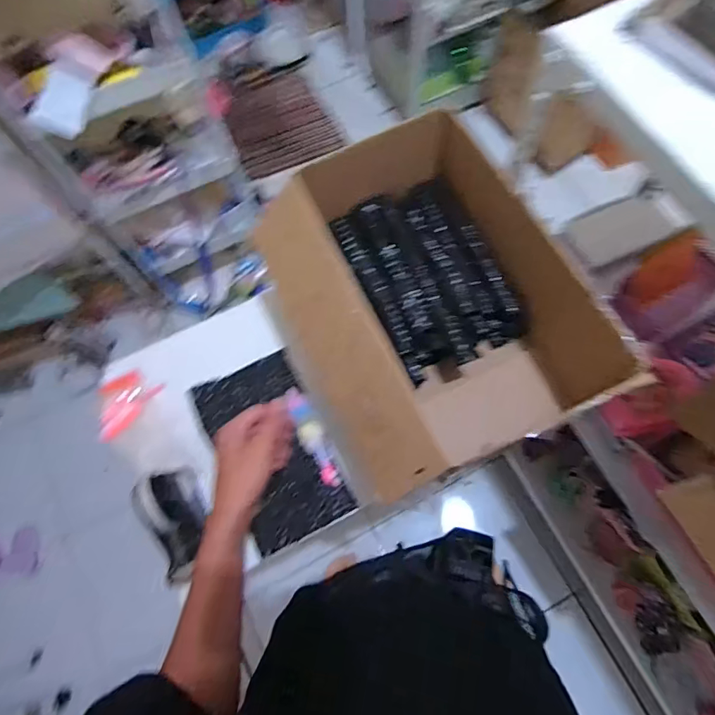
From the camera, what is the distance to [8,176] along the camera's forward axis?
104.6 cm

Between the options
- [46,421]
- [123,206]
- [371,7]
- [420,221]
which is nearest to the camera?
[420,221]

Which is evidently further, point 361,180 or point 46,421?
point 46,421

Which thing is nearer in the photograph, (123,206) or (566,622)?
(123,206)

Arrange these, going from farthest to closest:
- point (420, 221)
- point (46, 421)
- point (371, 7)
point (371, 7) → point (46, 421) → point (420, 221)

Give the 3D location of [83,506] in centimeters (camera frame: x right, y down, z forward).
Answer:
(-79.4, 43.2, 142.4)

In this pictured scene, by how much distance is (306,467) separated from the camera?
71.7 cm

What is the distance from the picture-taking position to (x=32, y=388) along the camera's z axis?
144.1cm

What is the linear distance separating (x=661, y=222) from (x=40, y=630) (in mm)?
1663

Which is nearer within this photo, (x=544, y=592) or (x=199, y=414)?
(x=199, y=414)

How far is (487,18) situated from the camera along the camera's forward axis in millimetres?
1471

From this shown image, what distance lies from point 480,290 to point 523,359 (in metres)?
0.127

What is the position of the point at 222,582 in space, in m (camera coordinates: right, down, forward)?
(-0.128, 0.216, 0.463)

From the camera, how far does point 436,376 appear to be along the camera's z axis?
734 millimetres

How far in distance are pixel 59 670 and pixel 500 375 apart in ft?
4.385

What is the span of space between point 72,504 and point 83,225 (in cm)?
81.9

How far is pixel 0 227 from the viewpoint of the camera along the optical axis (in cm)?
112.9

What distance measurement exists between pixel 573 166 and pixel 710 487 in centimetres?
125.2

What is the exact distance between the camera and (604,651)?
3.810 ft

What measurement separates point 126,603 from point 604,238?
1.482 metres

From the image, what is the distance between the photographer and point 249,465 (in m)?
0.496

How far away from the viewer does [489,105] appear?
1.656 metres

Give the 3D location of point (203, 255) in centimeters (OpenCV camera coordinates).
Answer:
(-44.0, -29.3, 138.8)
